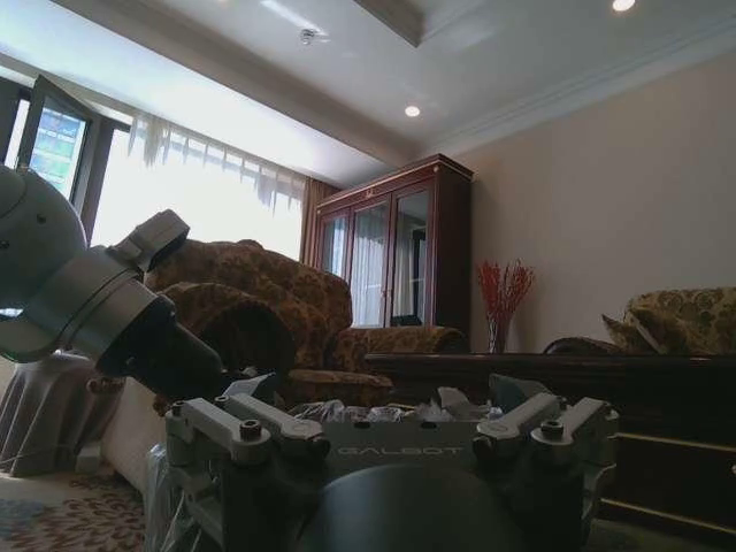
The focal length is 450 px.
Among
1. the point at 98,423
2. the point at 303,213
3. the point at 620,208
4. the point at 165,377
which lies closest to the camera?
the point at 165,377

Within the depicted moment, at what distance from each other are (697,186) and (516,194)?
1042 mm

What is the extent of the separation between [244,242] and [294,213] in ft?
7.46

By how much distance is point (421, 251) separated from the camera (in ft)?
10.38

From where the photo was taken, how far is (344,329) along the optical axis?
80.42 inches

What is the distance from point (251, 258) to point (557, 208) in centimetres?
197.5

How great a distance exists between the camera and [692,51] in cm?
240.8

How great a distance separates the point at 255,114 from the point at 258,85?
0.22 meters

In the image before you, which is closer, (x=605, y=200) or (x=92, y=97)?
(x=605, y=200)

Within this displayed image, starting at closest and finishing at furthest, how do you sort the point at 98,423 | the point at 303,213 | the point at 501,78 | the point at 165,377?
the point at 165,377 → the point at 98,423 → the point at 501,78 → the point at 303,213

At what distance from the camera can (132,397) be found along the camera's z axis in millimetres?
1492

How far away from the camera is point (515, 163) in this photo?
312.3 centimetres

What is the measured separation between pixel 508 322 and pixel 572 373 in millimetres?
2273

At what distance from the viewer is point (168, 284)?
1.56 metres

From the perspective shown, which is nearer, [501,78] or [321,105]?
[501,78]

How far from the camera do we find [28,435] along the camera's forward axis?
1556 mm

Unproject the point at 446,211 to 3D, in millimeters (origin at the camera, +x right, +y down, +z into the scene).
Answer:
(582, -466, 3123)

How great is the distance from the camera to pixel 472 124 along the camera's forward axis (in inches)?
135.83

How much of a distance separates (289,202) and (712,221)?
313.1 centimetres

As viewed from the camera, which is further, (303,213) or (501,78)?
(303,213)

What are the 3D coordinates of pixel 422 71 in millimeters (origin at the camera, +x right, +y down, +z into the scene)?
(389, -1347, 2920)

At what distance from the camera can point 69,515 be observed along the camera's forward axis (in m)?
1.23

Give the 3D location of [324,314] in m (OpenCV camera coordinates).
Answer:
(-0.168, 0.161, 1.983)
